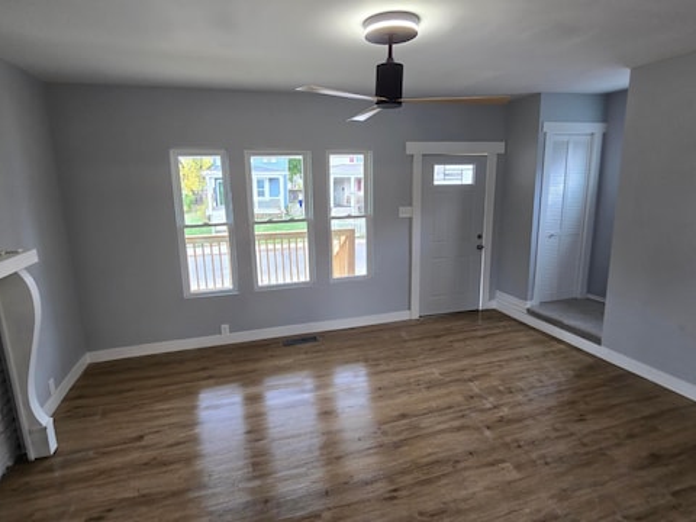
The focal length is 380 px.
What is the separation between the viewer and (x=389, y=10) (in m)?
1.97

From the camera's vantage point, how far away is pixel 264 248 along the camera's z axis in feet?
13.3

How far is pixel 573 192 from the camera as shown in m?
4.62

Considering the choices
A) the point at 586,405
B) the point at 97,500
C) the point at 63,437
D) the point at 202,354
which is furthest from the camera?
the point at 202,354

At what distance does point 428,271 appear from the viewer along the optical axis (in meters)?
4.81

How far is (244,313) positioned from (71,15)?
2.87 meters

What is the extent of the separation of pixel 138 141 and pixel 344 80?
1.97m

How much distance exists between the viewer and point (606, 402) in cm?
307

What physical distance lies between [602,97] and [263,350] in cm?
466

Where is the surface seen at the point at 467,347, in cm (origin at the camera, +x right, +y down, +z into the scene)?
(123, 89, 405)

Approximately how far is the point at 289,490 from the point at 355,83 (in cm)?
326

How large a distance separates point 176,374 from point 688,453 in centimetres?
381

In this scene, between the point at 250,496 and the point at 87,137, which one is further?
the point at 87,137

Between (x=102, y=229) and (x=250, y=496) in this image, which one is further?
(x=102, y=229)

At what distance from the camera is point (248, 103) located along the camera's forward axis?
369 centimetres

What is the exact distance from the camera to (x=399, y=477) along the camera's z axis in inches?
89.0

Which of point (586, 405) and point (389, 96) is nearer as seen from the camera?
point (389, 96)

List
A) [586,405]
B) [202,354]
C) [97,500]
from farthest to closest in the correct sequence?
[202,354]
[586,405]
[97,500]

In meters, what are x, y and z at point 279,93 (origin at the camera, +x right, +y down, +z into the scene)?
(-0.69, -1.67, 3.77)

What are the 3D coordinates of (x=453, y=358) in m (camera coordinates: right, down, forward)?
(1.01, 0.95, 3.78)

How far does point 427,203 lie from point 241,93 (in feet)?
7.85

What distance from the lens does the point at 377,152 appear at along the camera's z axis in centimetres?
425

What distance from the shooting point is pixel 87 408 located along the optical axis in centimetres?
290
